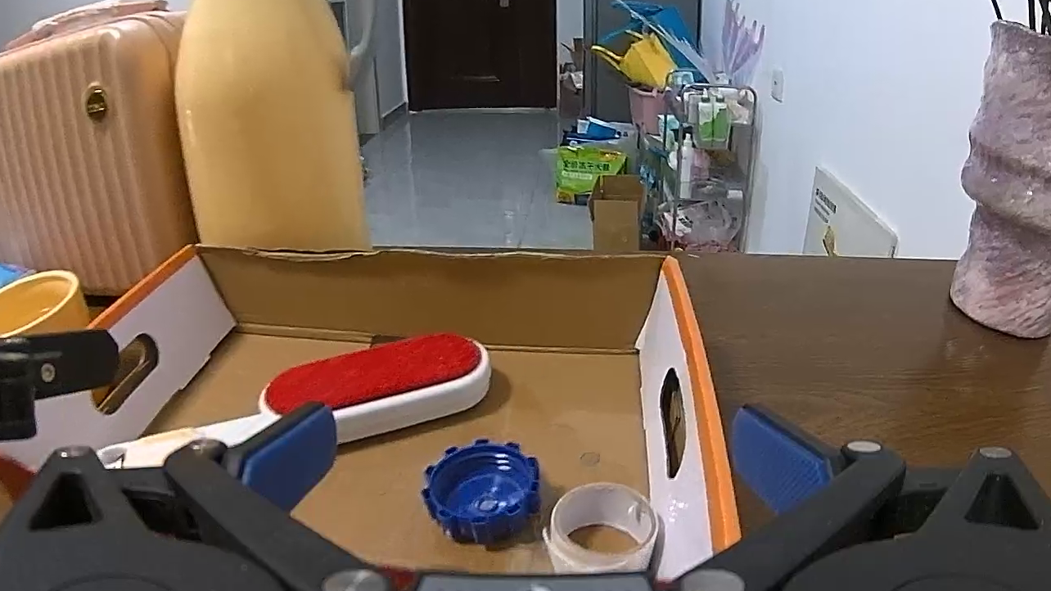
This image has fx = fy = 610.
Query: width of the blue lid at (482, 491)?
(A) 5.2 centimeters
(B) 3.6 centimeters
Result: A
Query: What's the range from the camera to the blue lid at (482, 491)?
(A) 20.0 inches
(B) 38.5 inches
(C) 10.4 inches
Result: C
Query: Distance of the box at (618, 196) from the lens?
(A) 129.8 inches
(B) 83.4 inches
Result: B
